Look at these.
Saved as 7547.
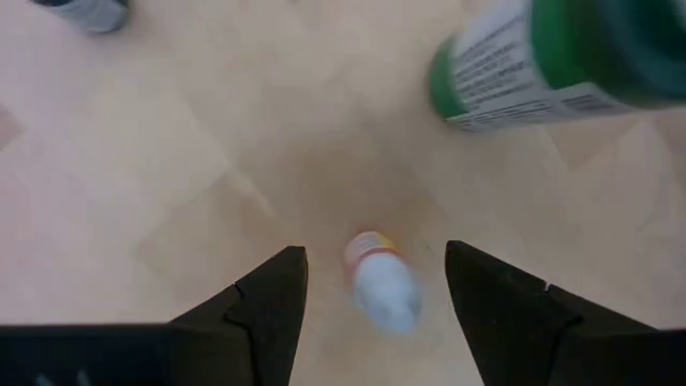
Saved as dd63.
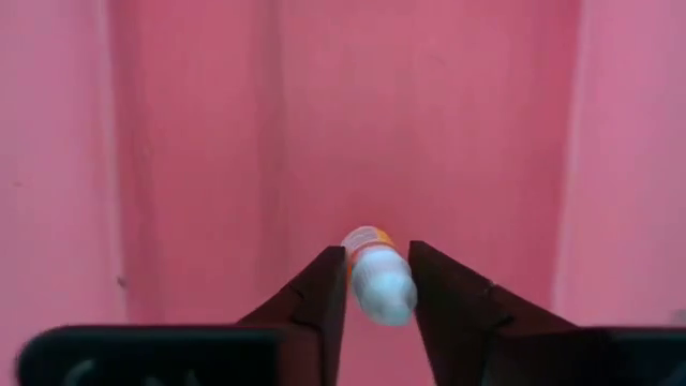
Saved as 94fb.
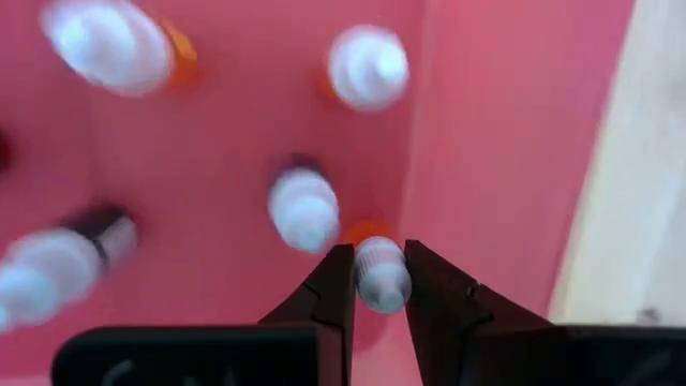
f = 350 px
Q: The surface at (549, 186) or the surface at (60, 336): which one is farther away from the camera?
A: The surface at (549, 186)
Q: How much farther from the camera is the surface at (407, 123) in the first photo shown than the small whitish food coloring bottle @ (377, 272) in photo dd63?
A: 0.037 metres
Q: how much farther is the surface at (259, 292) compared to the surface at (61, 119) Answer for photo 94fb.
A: Around 0.028 metres
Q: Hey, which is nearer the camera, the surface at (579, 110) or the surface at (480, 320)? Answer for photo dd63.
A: The surface at (480, 320)
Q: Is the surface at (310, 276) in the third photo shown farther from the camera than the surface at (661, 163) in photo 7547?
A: No
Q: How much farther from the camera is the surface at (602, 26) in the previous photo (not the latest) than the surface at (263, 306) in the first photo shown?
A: 0.065 metres
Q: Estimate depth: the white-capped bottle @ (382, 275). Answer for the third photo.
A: Around 0.088 metres
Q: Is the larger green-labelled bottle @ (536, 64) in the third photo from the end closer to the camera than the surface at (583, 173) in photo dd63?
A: Yes
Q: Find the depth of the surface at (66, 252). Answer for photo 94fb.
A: Around 0.086 metres
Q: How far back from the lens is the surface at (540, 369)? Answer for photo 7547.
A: Around 0.064 metres
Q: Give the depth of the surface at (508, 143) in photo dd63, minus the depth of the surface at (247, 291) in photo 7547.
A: 0.062 metres
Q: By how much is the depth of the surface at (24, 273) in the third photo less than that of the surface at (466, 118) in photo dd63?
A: 0.049 metres
